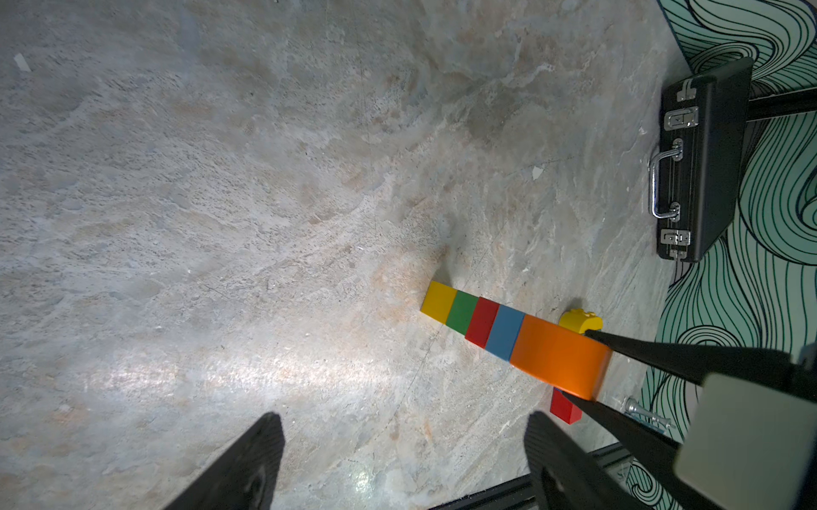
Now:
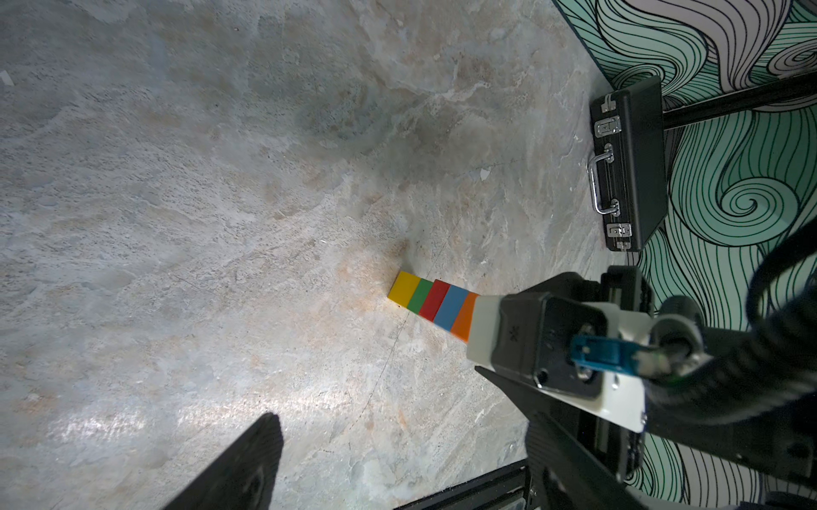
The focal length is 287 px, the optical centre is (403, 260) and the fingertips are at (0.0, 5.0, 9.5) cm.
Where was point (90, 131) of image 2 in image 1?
[115, 125]
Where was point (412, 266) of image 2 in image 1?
[450, 275]
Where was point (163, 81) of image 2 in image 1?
[193, 65]
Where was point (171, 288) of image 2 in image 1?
[200, 298]
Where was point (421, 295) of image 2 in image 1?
[459, 310]
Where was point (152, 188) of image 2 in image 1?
[181, 189]
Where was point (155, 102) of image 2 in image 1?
[185, 90]
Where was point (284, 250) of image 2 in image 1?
[319, 258]
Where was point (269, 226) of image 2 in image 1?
[304, 231]
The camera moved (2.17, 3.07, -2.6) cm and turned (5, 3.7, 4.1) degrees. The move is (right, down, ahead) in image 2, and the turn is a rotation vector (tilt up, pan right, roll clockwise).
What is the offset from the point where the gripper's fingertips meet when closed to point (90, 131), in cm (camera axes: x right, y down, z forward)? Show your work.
Match in image 1: (115, 125)
Lens distortion: small
Without the rotation = (115, 125) rotated by (-5, -3.7, -4.1) degrees = (78, 168)
Shift in y = 168 − 131 = 37 px
Pixels from centre = 168 − 260 = -92 px
Depth = (focal length × move down − pixels from centre × move ahead) / shift = (287 × 3.07 − (-92) × (-2.6)) / 37 = (881.09 − 239.2) / 37 = 641.89 / 37 = 17.3 cm
Right of the camera ≈ -18.9 cm
Down from the camera ≈ -7.4 cm
From the fingertips = (right, down, depth) − fingertips = (-18.9, -7.4, 17.3) − (0.0, 5.0, 9.5) = (-18.9, -12.4, 7.8) cm
Between the fingers? no
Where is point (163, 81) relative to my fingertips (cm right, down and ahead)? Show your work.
Match in image 1: (193, 65)
Lens distortion: small
Without the rotation = (193, 65) rotated by (-5, -3.7, -4.1) degrees = (162, 107)
Shift in y = 107 − 81 = 26 px
Pixels from centre = 107 − 260 = -153 px
Depth = (focal length × move down − pixels from centre × move ahead) / shift = (287 × 3.07 − (-153) × (-2.6)) / 26 = (881.09 − 397.8) / 26 = 483.29 / 26 = 18.6 cm
Right of the camera ≈ -15.6 cm
Down from the camera ≈ -10.9 cm
From the fingertips = (right, down, depth) − fingertips = (-15.6, -10.9, 18.6) − (0.0, 5.0, 9.5) = (-15.6, -15.9, 9.1) cm
Between the fingers? no
